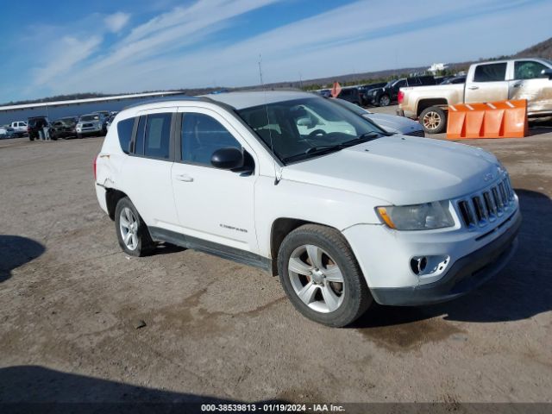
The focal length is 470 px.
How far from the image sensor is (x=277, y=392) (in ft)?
9.82

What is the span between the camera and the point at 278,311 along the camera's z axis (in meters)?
4.01

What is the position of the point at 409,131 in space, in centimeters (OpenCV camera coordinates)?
(256, -145, 909)

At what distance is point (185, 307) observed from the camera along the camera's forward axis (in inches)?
169

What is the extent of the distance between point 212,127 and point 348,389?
2.54 metres

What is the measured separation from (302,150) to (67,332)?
254 cm

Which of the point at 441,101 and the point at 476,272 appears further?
the point at 441,101

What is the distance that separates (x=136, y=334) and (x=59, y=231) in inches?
159

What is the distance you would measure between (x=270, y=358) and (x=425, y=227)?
1414mm

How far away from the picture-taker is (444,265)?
10.2 feet

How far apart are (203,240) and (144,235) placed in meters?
1.29

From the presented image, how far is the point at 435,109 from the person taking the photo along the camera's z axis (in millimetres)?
13625

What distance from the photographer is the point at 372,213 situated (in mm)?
3162

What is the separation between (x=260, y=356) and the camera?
3.39 metres

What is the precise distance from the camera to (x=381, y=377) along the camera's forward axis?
3.01m

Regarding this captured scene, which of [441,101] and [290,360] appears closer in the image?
[290,360]

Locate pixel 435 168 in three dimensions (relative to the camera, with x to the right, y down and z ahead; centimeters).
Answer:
(118, -28, 350)

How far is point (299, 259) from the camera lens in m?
3.71

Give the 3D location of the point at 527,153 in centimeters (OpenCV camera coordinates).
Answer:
(509, -107, 957)

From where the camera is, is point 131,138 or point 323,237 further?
point 131,138

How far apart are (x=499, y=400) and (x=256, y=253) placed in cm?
209

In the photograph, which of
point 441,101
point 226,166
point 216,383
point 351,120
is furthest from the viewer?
point 441,101

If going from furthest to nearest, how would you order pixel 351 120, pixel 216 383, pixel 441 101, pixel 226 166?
1. pixel 441 101
2. pixel 351 120
3. pixel 226 166
4. pixel 216 383
